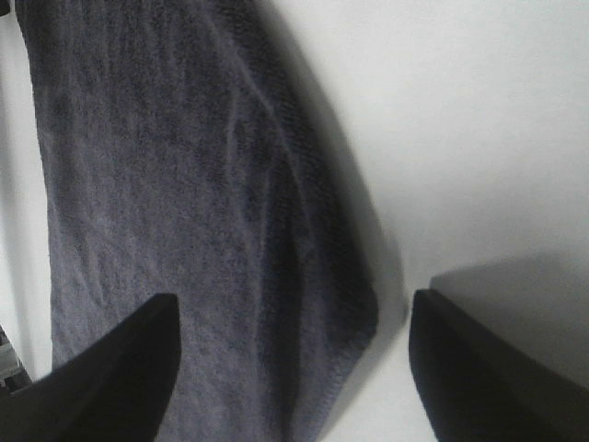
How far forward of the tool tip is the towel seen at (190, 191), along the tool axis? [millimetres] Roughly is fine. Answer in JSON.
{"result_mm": 88}
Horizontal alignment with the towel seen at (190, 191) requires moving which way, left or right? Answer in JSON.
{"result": "left"}
